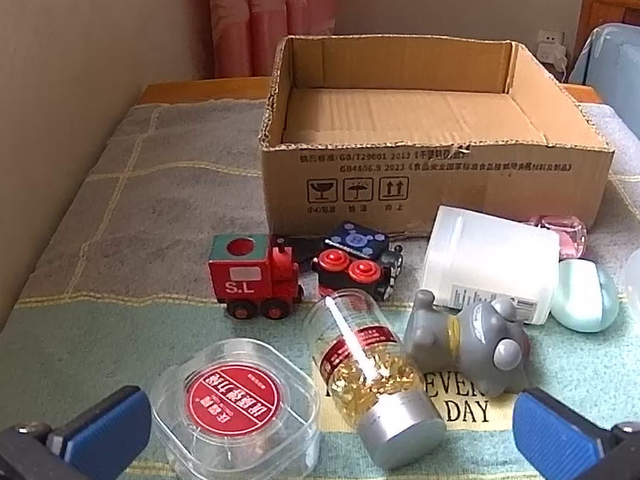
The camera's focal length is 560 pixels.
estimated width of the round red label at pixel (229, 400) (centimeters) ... 4.5
